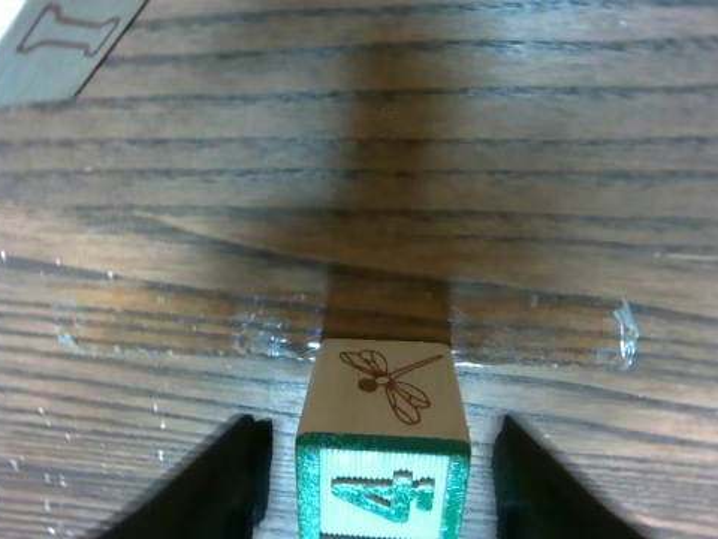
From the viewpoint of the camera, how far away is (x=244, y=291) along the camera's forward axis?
0.108 m

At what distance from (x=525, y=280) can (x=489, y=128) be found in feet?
0.108

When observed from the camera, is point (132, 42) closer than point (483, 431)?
Yes

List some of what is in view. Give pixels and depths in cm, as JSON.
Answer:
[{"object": "counter", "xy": [63, 238], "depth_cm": 10.6}]

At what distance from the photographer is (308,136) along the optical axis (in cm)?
9.5

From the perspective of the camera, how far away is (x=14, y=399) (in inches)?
4.84

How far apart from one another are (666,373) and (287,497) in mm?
98

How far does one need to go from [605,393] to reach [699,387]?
0.021 m

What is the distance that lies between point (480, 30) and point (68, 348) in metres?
0.114

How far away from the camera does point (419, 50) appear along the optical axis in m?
0.088

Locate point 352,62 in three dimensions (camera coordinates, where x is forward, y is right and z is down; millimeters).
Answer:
(89, -1, -38)

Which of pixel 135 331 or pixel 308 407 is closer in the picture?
pixel 308 407

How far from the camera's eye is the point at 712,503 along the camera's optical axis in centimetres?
12.1

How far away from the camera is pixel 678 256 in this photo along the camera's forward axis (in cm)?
9.8

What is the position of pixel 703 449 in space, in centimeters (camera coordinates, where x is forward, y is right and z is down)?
(11.5, 8.4, 4.4)

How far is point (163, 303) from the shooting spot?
4.35 inches

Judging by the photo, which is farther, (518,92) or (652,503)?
(652,503)

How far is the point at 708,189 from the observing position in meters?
0.093
